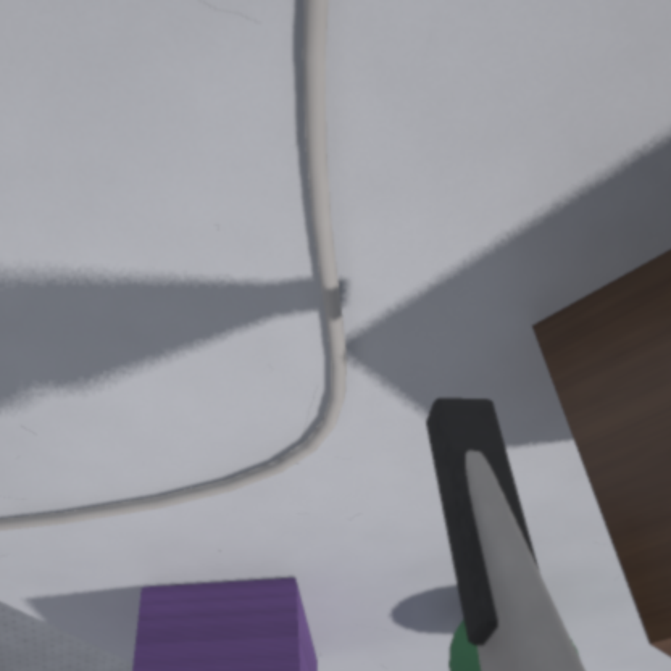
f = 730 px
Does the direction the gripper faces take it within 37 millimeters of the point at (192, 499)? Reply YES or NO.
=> NO
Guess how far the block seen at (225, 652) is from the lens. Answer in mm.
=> Maybe 236 millimeters.
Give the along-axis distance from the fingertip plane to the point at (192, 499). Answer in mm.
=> 28 millimeters ahead.
